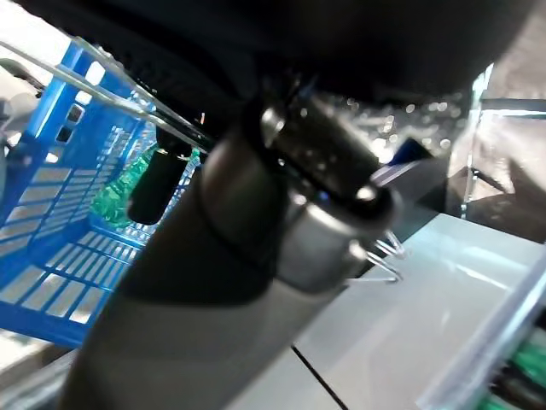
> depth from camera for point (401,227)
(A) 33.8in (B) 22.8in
A
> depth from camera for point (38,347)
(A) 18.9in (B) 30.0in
A
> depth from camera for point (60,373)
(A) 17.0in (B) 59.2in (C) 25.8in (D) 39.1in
A
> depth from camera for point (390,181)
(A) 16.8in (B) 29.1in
B
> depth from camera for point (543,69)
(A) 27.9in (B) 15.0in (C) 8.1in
A
